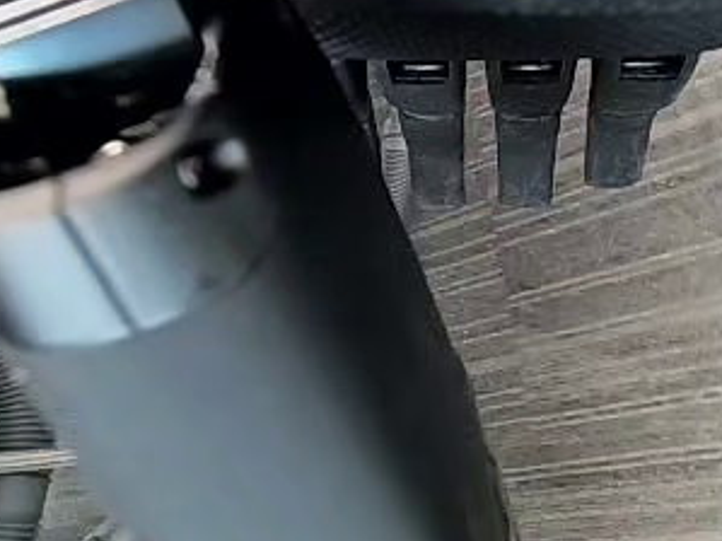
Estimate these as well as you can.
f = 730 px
Q: In terms of depth, which comes first from the camera: point x=554, y=397 or point x=440, y=184? Reply in plain English.
A: That would be point x=440, y=184.
Q: Is point x=211, y=150 or point x=573, y=274 the nearer one? Reply in plain English.
A: That would be point x=211, y=150.
Q: How far is it from point x=554, y=397 over to point x=440, y=184 in meters? Reply in plain English.
A: The distance is about 0.519 m.
